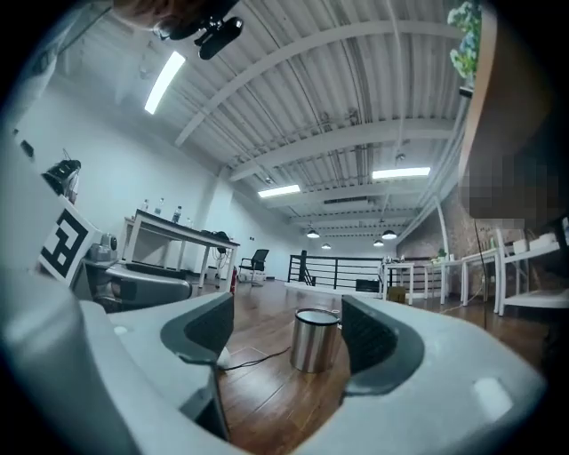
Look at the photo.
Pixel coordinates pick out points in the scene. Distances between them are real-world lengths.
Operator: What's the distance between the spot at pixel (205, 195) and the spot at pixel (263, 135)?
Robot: roughly 2.01 meters
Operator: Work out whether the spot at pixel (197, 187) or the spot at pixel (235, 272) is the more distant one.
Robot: the spot at pixel (197, 187)
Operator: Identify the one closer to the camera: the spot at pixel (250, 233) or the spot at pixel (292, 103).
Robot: the spot at pixel (292, 103)
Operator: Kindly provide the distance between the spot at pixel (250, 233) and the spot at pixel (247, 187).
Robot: roughly 1.48 meters
